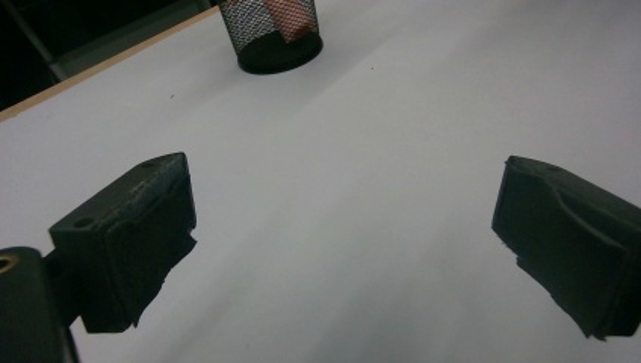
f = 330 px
### How far away from the viewer does the spot at 41,173 sit? I need it in m. Leave out the unit.
0.246

### The spot at 144,248 is how far from the spot at 585,345? I need it in m. Leave out the unit.
0.143

### The spot at 263,167 and the spot at 144,248: which of them is farther from the lens?
spot at 263,167

### What's the depth to the spot at 291,161? I need it in m. Leave out the unit.
0.206

### Say which is nearer to the lens: the spot at 129,180 or the spot at 408,93.
spot at 129,180

### Depth of the spot at 585,345 from the viewer? I need it in m. Leave out the unit.
0.113

